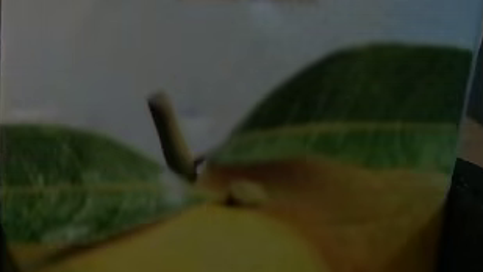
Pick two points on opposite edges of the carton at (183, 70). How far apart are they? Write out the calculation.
Real span ~ 5.8 cm
Opposite edges: (0, 66), (470, 78)
Span in the image = sqrt((470 - 0)**2 + (78 - 66)**2) = 470 px
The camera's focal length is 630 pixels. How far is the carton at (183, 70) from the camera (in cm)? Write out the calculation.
Depth = focal length * real span / span in the image = 630 * 5.8 / 470 = 7.8 cm
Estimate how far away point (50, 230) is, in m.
0.081
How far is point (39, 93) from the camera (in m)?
0.079
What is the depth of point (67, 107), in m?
0.078
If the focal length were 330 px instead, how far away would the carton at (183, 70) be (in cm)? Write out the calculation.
Depth = focal length * real span / span in the image = 330 * 5.8 / 470 = 4.1 cm
